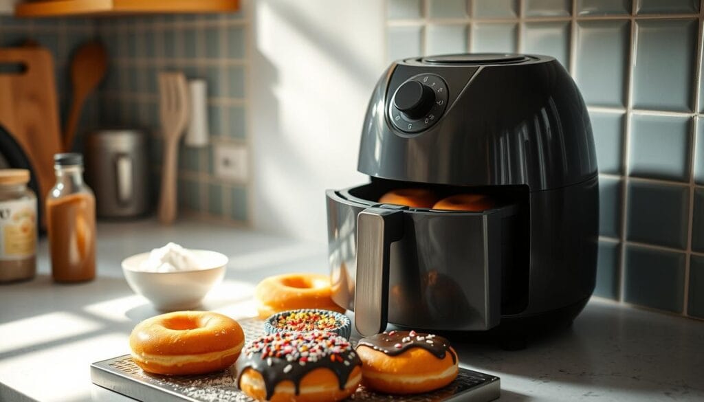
true length of the wooden utensil at pixel 171,137 (cm): 25
breadth of the glass jar with liquid at pixel 70,221 (cm): 6
the glass jar with liquid at pixel 70,221 major axis length (cm): 17
width of the black air fryer (cm): 27
longest side of the glazed donut at pixel 185,342 (cm): 11
